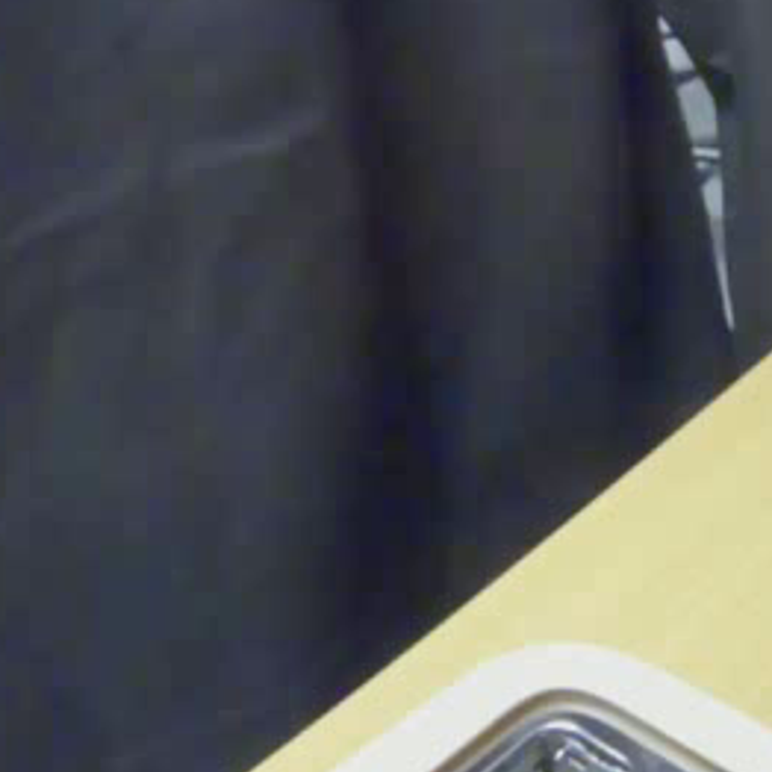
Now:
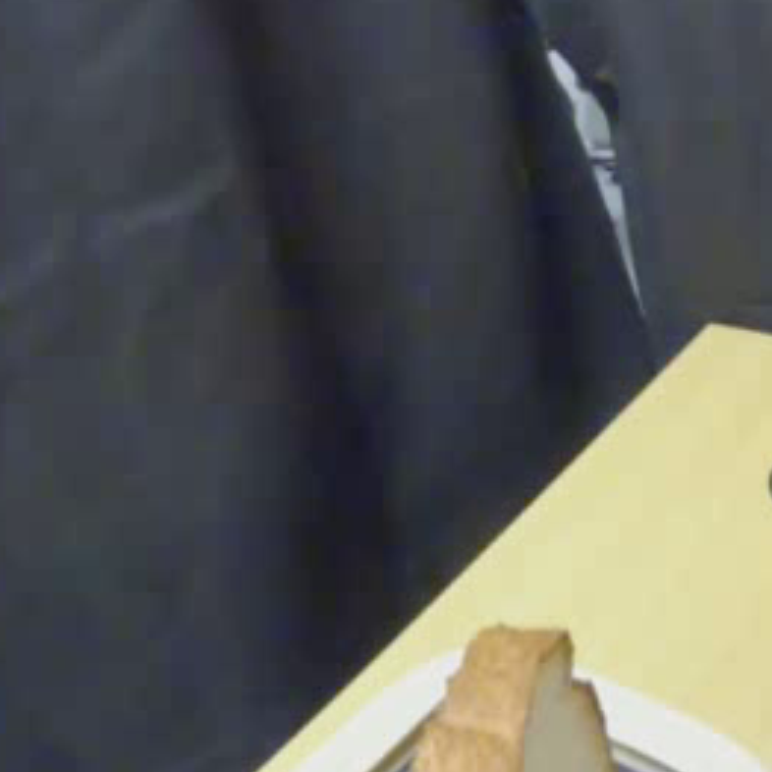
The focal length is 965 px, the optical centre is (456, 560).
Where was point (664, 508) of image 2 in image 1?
[743, 514]
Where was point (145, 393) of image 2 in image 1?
[209, 338]
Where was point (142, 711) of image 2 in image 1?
[163, 670]
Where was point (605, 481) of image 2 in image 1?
[679, 478]
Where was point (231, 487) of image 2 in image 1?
[286, 446]
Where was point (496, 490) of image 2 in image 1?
[558, 477]
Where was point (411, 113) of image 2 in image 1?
[521, 77]
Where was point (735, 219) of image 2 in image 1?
out of view
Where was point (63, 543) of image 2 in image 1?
[102, 487]
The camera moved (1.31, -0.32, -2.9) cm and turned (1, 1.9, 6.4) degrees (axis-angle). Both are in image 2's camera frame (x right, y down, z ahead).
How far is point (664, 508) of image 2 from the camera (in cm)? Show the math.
Same point in image 1: (743, 514)
Lens distortion: too large to triangulate
Depth by eye ≈ 53.9 cm
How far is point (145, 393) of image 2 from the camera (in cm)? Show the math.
Same point in image 1: (209, 338)
Lens distortion: too large to triangulate
Depth by eye ≈ 53.7 cm
